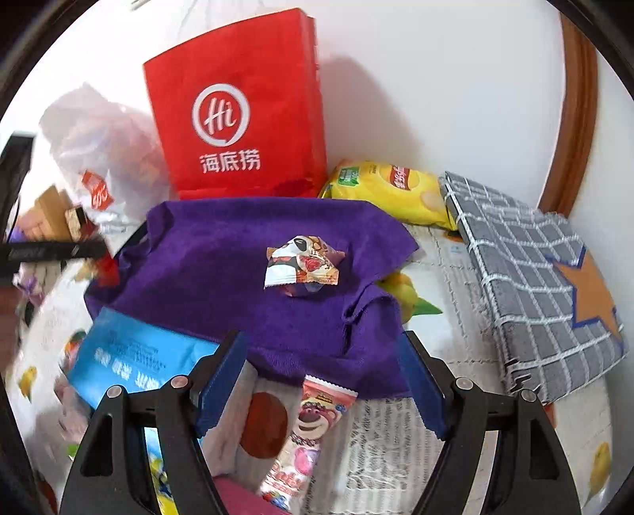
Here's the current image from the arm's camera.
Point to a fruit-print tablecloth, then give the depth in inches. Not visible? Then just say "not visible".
<396, 436>, 5.5 inches

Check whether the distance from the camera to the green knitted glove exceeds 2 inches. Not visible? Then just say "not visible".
not visible

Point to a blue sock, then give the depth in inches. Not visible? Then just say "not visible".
not visible

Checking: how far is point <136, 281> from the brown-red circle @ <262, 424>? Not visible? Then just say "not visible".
9.5 inches

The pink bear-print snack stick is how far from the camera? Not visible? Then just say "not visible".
4.9 inches

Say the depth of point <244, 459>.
5.1 inches

